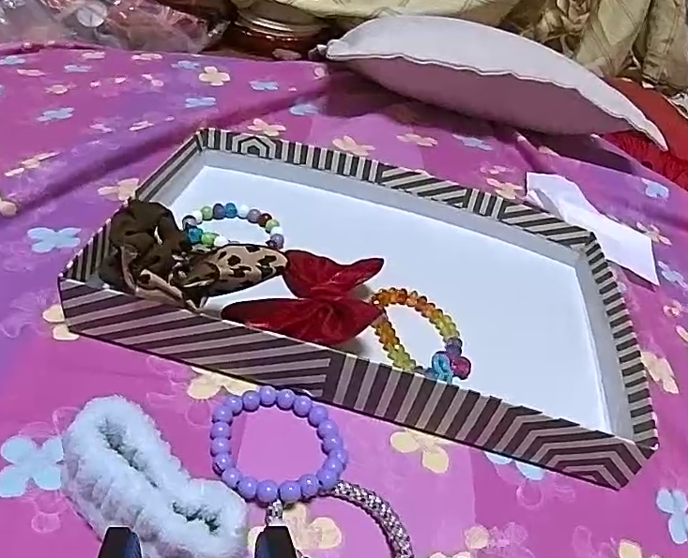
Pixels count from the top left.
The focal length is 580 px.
depth of the point at (186,379)
Options: 293 cm | 28 cm | 135 cm | 62 cm
28 cm
The point at (62,224) — depth?
Options: 38 cm | 69 cm | 127 cm
38 cm
Range to the point at (198,412)?
Options: 27 cm | 13 cm
27 cm
Which has the larger distance to the camera, the point at (385,172) or the point at (451,417)?
Options: the point at (385,172) | the point at (451,417)
the point at (385,172)
Report the depth value at the point at (243,42).
Options: 205 cm | 449 cm | 43 cm | 93 cm
93 cm
